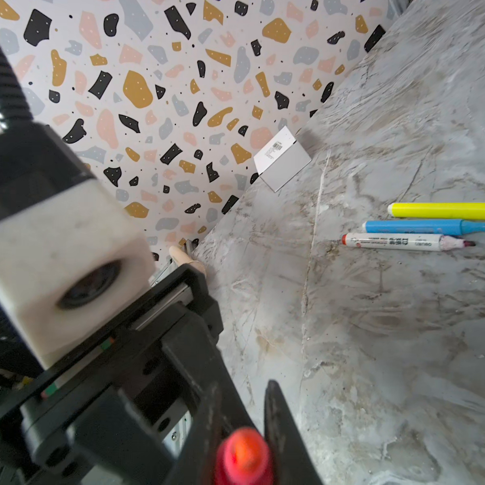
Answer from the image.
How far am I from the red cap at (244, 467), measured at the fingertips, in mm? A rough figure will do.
34
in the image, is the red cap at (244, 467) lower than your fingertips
yes
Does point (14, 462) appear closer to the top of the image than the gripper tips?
no
